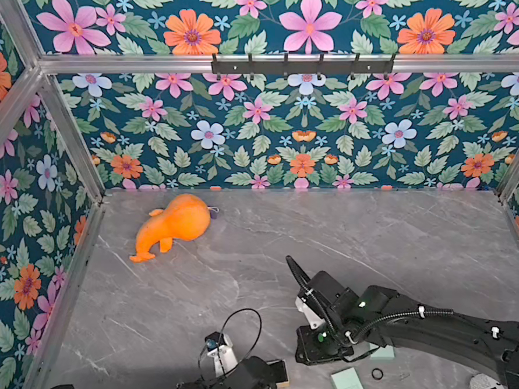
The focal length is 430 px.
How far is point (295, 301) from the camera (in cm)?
101.3
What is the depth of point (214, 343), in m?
0.796
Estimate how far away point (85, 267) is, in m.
1.091
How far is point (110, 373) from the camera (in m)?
0.900
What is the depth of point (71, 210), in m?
1.146
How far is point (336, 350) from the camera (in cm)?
73.3
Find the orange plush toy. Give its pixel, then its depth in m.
(187, 217), 1.083 m
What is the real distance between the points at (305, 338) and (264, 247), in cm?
39.0
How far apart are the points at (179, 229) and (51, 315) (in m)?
0.371
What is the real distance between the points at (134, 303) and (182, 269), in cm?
13.7
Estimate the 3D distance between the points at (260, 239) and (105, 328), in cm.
42.8
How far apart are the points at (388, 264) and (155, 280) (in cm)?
58.3
